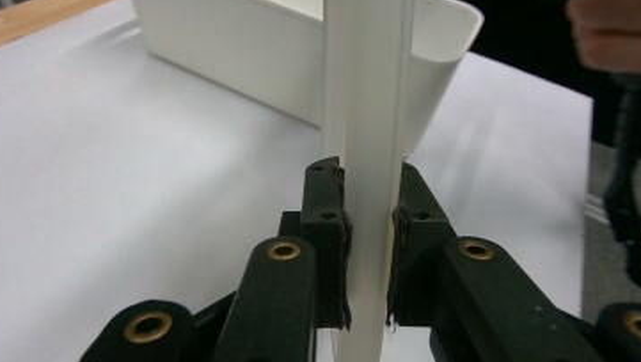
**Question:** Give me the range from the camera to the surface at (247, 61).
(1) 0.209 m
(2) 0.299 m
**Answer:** 2

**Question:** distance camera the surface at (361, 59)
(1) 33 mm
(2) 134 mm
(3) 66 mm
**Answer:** 3

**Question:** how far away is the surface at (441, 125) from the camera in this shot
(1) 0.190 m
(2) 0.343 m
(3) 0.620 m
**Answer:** 2

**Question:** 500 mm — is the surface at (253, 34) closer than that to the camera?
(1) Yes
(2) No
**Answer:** 1

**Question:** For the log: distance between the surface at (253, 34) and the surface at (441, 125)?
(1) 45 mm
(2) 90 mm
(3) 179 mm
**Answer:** 3

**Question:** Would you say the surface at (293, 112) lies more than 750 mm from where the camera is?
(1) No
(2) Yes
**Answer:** 1

